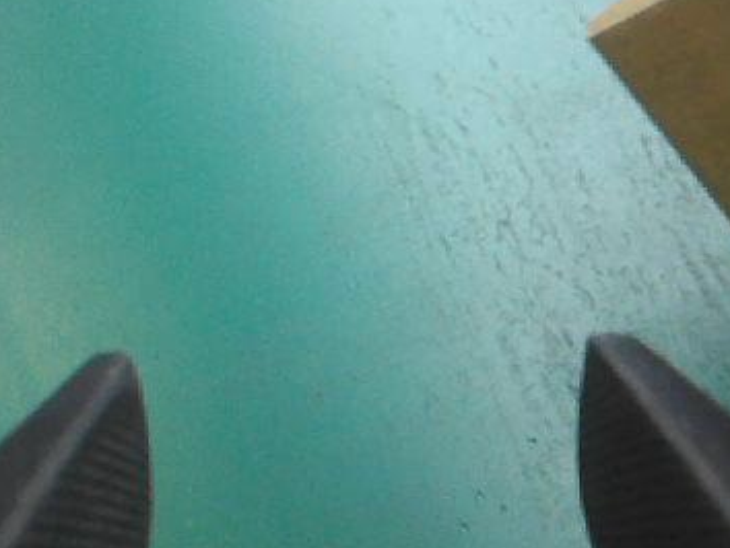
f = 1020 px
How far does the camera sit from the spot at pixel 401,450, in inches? around 17.1in
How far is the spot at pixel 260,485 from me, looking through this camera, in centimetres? around 44.3cm
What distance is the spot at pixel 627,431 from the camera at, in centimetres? around 10.3cm
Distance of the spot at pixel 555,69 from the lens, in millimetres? around 476mm
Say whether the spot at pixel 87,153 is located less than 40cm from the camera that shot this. no
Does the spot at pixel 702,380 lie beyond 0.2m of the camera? yes
